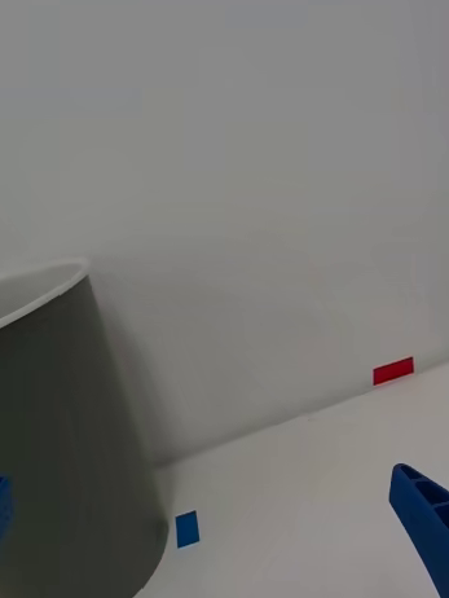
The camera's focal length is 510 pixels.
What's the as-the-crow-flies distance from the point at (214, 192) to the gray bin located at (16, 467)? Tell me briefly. The distance is about 0.274 meters.
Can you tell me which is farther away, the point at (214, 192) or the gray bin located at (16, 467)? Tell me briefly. It would be the point at (214, 192).
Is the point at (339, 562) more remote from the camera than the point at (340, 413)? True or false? False.
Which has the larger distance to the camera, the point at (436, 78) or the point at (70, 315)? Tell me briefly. That's the point at (436, 78).
